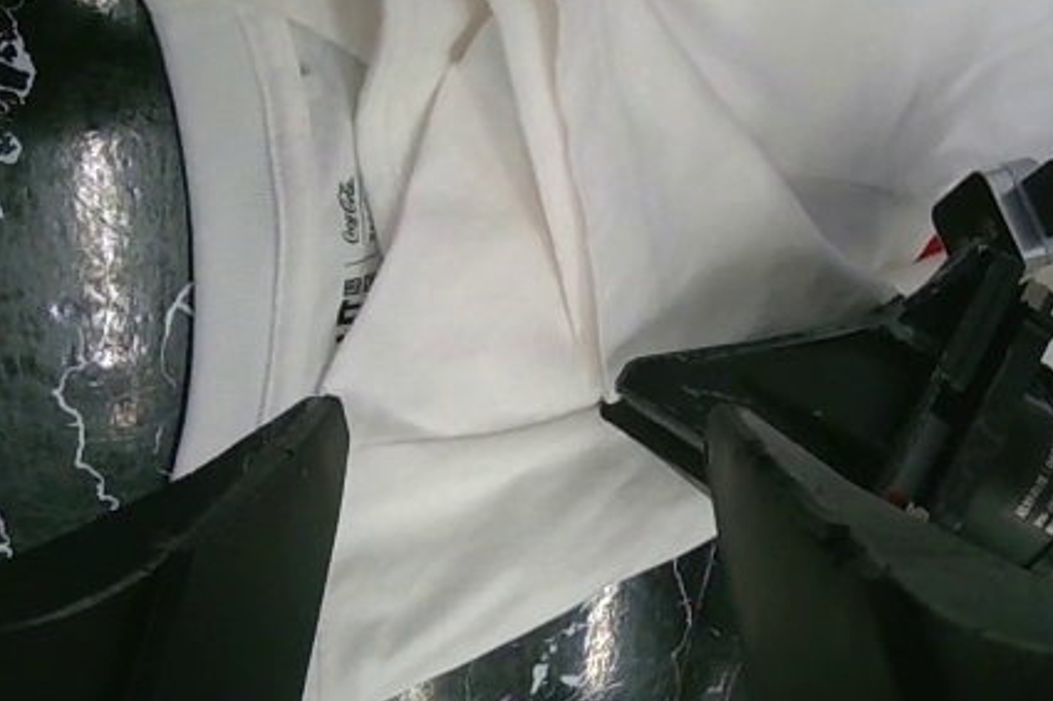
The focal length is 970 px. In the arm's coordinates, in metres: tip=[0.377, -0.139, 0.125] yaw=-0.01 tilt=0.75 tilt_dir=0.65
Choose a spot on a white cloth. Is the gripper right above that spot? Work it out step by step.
White cloth: at (667, 105)
Where the gripper would land: (253, 216)
Offset right in the picture: about 0.117 m
Offset up in the picture: about 0.015 m
Picture right, in the arm's axes = (cos(yaw), sin(yaw)) = (cos(-0.01), sin(-0.01)) = (1.000, -0.010)
Picture up, in the arm's axes = (-sin(yaw), cos(yaw)) = (0.010, 1.000)
Move = offset right * picture right + offset up * picture up = 0.117 * (1.000, -0.010) + 0.015 * (0.010, 1.000) = (0.117, 0.014) m
New position = tip + move = (0.377, -0.139) + (0.117, 0.014) = (0.494, -0.125) m
Distance to move = sqrt(0.117^2 + 0.014^2) = 0.118 m
Lined up (within 0.02 m)? 0.118 >= 0.02, so no
